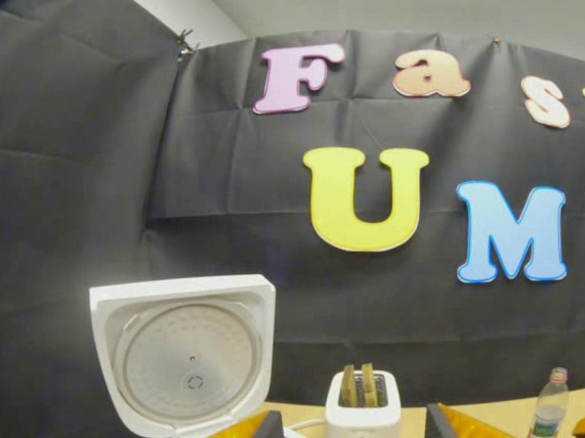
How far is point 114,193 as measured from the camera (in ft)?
2.96

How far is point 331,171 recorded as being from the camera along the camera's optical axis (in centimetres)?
93.9

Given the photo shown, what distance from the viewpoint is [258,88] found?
106.3 cm

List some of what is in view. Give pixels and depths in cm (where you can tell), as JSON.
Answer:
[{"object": "upright water bottle", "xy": [548, 406]}, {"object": "white toaster", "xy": [362, 415], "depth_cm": 45.9}]

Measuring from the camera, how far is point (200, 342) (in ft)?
1.32

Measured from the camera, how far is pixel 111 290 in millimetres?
322

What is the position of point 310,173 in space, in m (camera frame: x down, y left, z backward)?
(-0.154, -0.051, -0.959)

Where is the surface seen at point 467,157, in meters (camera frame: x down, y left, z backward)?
(-0.229, -0.501, -0.852)

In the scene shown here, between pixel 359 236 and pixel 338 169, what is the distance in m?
0.23

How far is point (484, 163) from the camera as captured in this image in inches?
32.91

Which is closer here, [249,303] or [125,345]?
[125,345]

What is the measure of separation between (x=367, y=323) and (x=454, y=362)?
292 millimetres

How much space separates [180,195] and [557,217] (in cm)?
118.5

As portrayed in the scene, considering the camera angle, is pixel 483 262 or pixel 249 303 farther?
pixel 483 262

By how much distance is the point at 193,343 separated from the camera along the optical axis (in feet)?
1.29

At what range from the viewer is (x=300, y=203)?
948 mm

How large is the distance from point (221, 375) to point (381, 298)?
1.798 feet

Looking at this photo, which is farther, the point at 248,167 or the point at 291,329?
the point at 248,167
